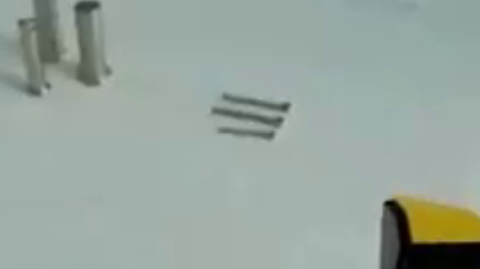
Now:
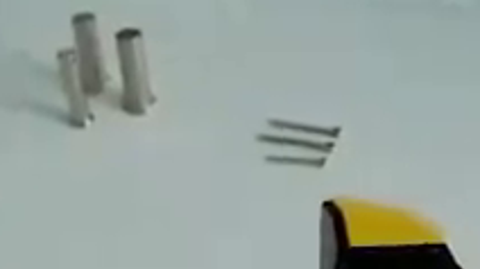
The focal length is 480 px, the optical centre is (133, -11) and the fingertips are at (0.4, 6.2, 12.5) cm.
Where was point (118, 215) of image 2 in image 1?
[74, 183]
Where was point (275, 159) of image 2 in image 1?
[228, 131]
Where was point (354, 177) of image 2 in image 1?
[304, 150]
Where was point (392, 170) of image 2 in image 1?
[342, 146]
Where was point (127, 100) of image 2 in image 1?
[83, 72]
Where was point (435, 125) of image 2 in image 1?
[385, 107]
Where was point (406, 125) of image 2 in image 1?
[356, 105]
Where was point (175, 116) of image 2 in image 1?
[130, 87]
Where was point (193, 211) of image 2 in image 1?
[147, 179]
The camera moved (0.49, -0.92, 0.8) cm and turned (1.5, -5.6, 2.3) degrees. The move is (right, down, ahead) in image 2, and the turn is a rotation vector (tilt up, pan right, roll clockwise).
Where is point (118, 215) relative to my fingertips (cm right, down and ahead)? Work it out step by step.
Match in image 1: (74, 183)
Lens distortion: too large to triangulate
Estimated depth ≈ 26.3 cm
Right of the camera ≈ -0.9 cm
Down from the camera ≈ 13.5 cm
From the fingertips = (right, down, depth) - fingertips = (-0.9, 13.5, 26.3) - (0.4, 6.2, 12.5) = (-1.3, 7.3, 13.8) cm
Between the fingers? no
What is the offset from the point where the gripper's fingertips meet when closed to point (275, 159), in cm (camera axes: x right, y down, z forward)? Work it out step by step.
Match in image 1: (228, 131)
Lens distortion: too large to triangulate
Estimated depth ≈ 28.9 cm
Right of the camera ≈ 9.2 cm
Down from the camera ≈ 11.0 cm
From the fingertips = (right, down, depth) - fingertips = (9.2, 11.0, 28.9) - (0.4, 6.2, 12.5) = (8.8, 4.8, 16.4) cm
Between the fingers? no
